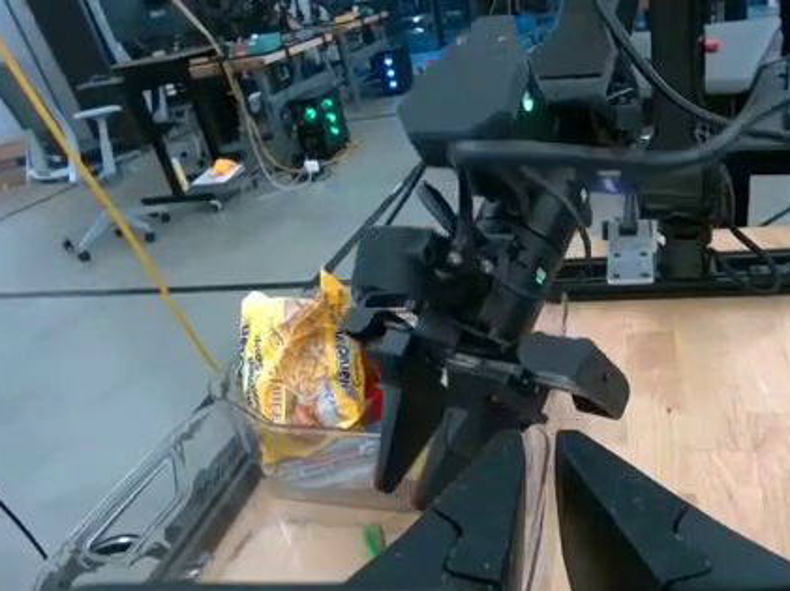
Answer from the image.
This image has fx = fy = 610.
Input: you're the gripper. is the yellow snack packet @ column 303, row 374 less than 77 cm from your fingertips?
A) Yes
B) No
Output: A
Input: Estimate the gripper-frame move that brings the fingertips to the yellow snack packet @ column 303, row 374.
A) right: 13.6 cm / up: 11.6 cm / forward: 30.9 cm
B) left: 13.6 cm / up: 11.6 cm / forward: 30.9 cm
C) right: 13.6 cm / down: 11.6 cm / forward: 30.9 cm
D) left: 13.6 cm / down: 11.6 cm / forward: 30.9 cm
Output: D
